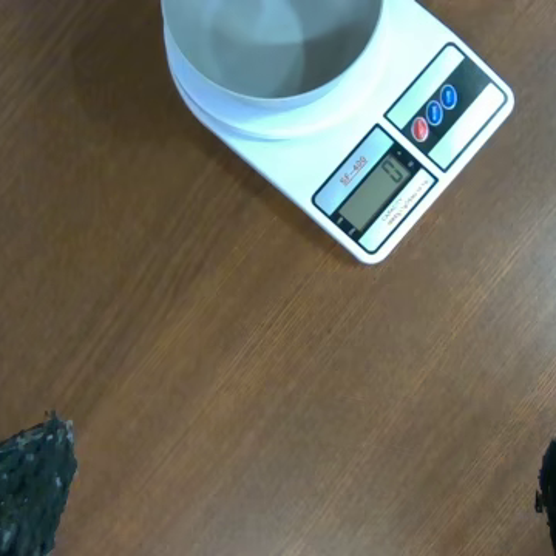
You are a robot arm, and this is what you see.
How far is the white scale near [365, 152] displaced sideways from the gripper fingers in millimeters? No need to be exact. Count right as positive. 32
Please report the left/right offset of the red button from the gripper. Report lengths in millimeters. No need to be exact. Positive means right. 68
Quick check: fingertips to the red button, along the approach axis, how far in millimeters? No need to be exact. 269
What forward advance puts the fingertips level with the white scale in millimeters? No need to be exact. 259
